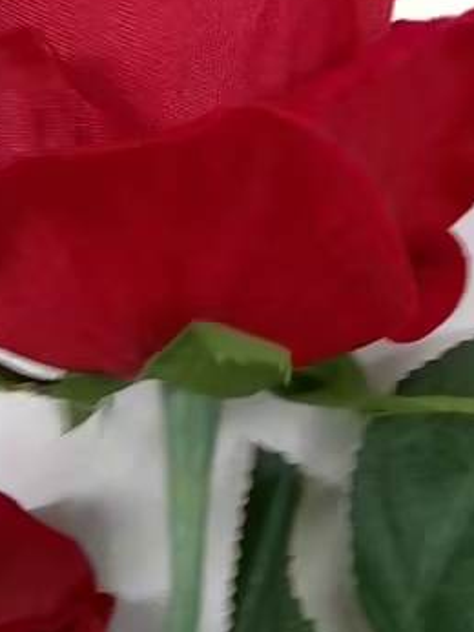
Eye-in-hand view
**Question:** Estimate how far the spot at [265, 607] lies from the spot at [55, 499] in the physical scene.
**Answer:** 43 mm

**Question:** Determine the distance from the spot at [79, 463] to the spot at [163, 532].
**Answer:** 20 mm

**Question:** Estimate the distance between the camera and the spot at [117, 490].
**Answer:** 130 mm

